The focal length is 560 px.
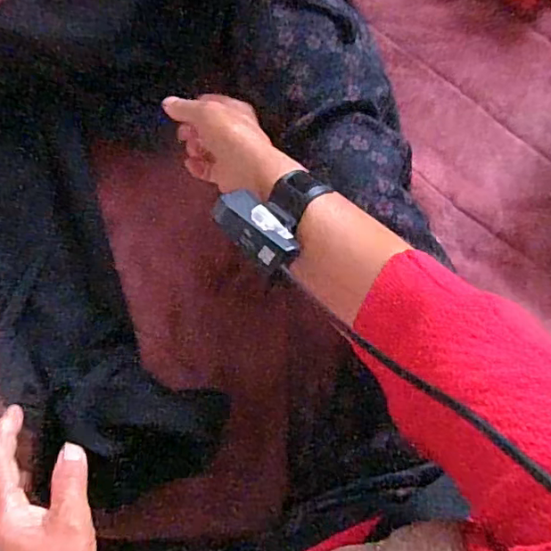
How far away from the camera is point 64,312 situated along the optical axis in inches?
21.71

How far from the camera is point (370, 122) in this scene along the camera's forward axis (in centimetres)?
47.3

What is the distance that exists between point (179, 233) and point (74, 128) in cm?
14.8

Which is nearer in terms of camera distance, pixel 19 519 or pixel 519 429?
pixel 519 429

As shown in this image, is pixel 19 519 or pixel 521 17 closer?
pixel 19 519

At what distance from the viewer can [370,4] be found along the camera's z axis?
1.845 feet

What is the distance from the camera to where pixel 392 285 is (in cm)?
35.2

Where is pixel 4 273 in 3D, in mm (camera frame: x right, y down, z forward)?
(-261, -6, 547)

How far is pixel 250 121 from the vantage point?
473 mm

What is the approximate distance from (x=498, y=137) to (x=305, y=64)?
0.765ft

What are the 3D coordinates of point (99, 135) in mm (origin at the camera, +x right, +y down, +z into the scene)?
(-175, -144, 553)

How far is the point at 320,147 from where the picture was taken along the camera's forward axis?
458 mm

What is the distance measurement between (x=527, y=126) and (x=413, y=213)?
0.209 meters

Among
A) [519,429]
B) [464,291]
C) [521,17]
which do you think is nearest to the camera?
[519,429]

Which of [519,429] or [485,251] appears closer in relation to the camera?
[519,429]

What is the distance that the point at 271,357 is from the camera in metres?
0.528

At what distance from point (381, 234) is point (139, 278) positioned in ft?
0.906

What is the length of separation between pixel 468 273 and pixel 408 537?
0.312 metres

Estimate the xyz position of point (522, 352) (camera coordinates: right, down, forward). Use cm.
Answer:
(12.5, 3.7, 28.5)

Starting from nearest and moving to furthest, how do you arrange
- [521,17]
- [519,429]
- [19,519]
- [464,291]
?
[519,429]
[464,291]
[19,519]
[521,17]

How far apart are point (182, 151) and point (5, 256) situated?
0.199m

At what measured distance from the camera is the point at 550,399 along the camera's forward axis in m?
0.252

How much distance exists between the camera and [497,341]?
0.974 feet
